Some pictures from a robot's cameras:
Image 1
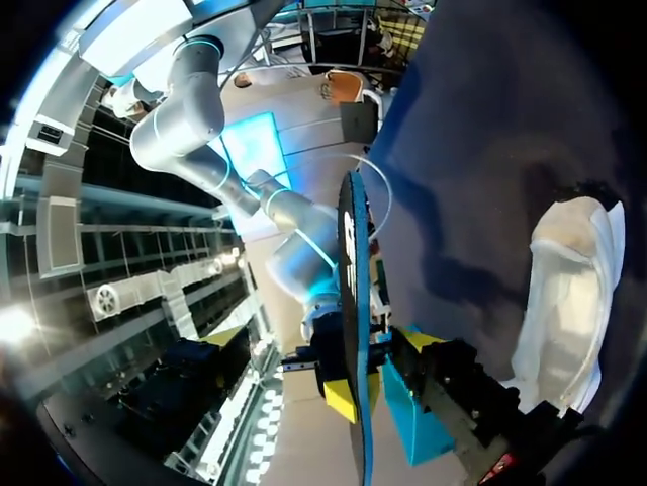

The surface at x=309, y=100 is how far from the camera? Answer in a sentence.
From the lens, the surface at x=309, y=100 is about 177 cm away.
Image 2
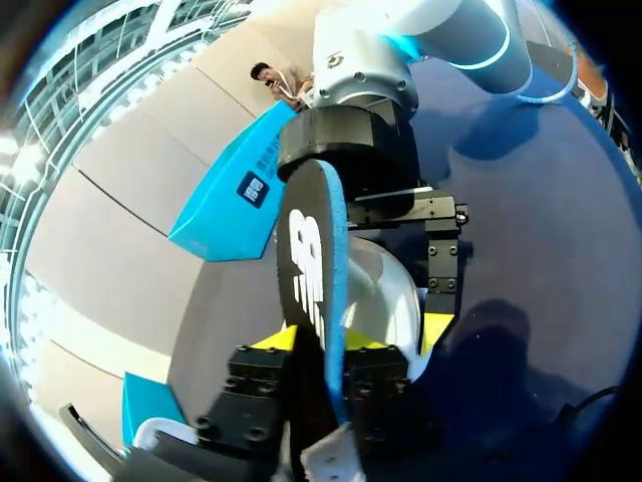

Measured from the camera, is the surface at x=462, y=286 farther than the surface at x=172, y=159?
no
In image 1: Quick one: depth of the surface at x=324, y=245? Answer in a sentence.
Measured from the camera, the surface at x=324, y=245 is 38 cm away.
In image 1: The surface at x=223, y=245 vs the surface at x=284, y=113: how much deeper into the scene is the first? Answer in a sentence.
Relative to the camera, the surface at x=223, y=245 is deeper than the surface at x=284, y=113 by 517 cm.
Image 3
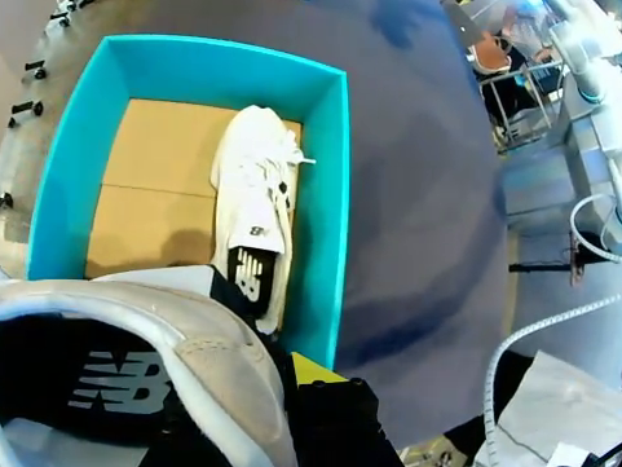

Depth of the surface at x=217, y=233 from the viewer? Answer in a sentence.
The estimated depth of the surface at x=217, y=233 from the camera is 27 cm.
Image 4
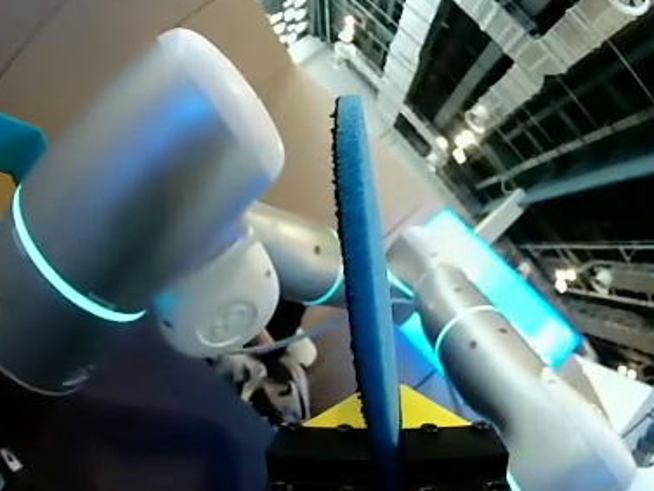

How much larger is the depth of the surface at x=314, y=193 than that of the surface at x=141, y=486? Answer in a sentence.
The depth offset of the surface at x=314, y=193 relative to the surface at x=141, y=486 is 188 cm.
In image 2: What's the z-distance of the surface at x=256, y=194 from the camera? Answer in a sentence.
The range from the camera to the surface at x=256, y=194 is 37 cm.
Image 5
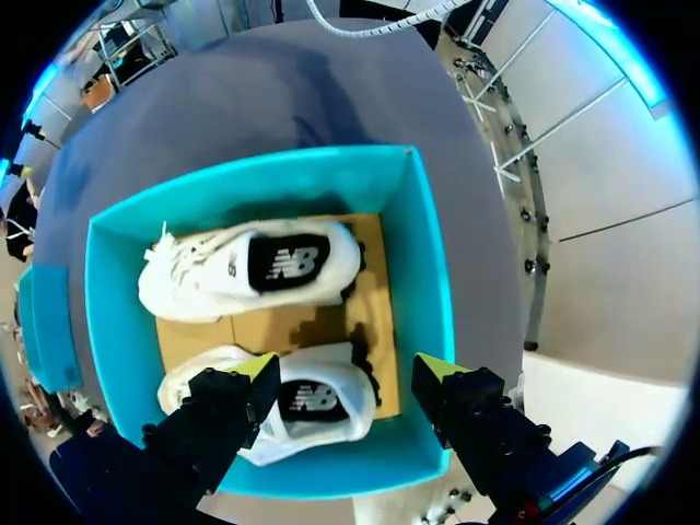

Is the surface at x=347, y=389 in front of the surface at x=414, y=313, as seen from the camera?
yes
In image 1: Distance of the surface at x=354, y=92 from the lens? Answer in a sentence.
Looking through the camera, the surface at x=354, y=92 is about 134 cm away.
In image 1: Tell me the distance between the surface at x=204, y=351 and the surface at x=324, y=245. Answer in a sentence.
The distance from the surface at x=204, y=351 to the surface at x=324, y=245 is 32 cm.
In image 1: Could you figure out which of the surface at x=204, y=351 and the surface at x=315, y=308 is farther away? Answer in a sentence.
Between the surface at x=204, y=351 and the surface at x=315, y=308, the more distant from the lens is the surface at x=315, y=308.
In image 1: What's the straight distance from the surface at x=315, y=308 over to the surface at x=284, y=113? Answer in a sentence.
The actual distance between the surface at x=315, y=308 and the surface at x=284, y=113 is close to 206 cm.
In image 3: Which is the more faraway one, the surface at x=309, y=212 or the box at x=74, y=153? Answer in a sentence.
Of the pair the surface at x=309, y=212 and the box at x=74, y=153, the one farther out is the surface at x=309, y=212.
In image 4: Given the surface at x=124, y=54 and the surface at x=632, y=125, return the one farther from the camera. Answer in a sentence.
When the surface at x=124, y=54 and the surface at x=632, y=125 are compared by camera distance, the farther is the surface at x=632, y=125.
